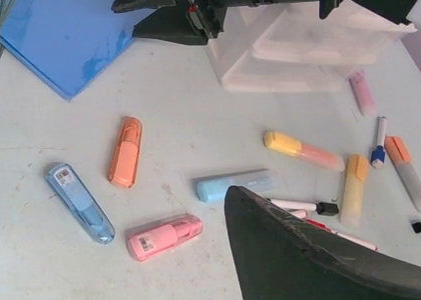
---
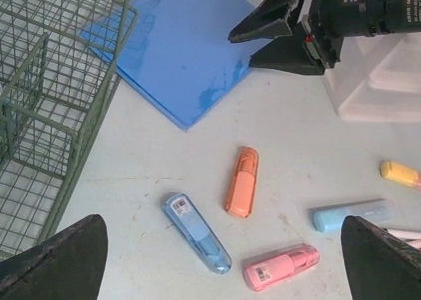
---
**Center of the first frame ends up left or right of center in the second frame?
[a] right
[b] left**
[a]

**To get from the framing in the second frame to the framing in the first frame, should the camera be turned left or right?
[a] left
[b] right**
[b]

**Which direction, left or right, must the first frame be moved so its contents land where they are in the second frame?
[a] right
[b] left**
[a]

